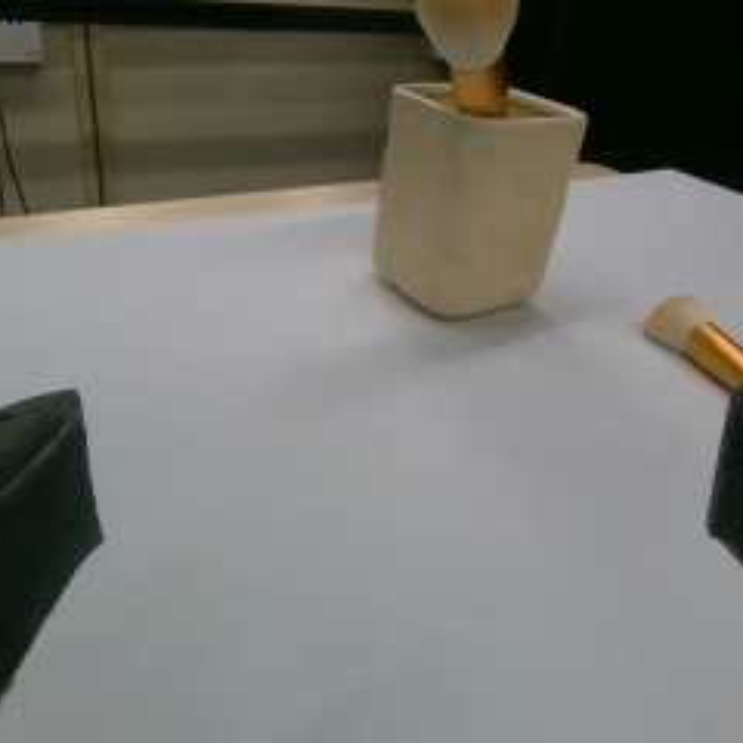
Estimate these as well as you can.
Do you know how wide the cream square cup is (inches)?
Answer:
3.8
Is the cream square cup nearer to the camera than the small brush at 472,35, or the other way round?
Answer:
small brush
